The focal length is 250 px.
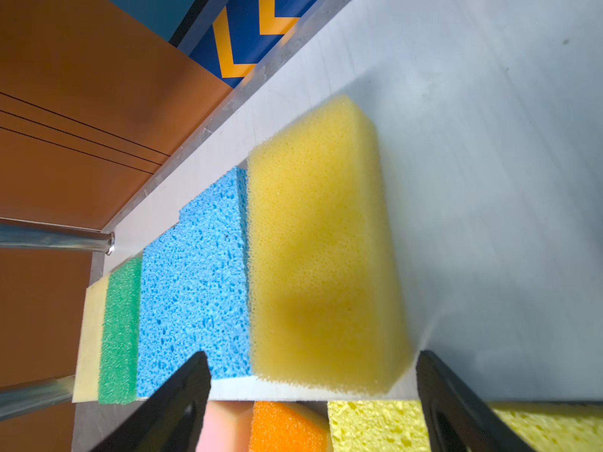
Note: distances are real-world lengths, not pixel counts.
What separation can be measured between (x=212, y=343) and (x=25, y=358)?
0.686 m

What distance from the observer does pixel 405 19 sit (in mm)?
124

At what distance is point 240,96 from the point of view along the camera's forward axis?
1.105 ft

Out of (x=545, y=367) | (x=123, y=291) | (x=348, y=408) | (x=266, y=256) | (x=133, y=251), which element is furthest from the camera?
(x=133, y=251)

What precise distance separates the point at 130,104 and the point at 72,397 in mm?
363

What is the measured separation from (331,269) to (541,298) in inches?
2.73

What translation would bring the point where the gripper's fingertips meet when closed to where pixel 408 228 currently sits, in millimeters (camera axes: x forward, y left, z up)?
(13, -44, 47)

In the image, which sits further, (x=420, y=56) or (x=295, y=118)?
(x=295, y=118)

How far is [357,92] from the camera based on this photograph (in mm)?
137

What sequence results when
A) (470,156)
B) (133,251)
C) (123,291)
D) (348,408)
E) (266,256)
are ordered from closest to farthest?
1. (470,156)
2. (266,256)
3. (348,408)
4. (123,291)
5. (133,251)

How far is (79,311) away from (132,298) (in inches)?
22.49

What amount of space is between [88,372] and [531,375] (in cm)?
36.8

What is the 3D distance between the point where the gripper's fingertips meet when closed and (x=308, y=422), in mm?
115

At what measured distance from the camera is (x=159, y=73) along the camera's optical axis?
0.353 metres

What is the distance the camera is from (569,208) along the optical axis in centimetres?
7.7

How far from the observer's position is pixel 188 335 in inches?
7.04

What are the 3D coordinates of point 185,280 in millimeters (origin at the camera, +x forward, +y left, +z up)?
(192, 85, -37)

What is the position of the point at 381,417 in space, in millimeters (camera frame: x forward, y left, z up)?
(151, -48, -106)

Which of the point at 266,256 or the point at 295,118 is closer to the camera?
the point at 266,256

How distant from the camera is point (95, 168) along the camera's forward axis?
0.501 m

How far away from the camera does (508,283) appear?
8.4cm

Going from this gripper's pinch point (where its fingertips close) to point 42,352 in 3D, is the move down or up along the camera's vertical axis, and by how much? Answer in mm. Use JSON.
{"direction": "down", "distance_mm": 207}

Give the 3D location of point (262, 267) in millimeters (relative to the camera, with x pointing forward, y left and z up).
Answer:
(129, 19, -20)

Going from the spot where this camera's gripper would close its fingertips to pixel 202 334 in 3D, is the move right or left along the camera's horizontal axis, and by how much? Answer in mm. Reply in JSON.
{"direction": "left", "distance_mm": 67}

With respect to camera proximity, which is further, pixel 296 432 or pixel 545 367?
pixel 296 432

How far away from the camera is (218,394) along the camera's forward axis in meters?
0.172

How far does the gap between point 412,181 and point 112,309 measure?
298 mm
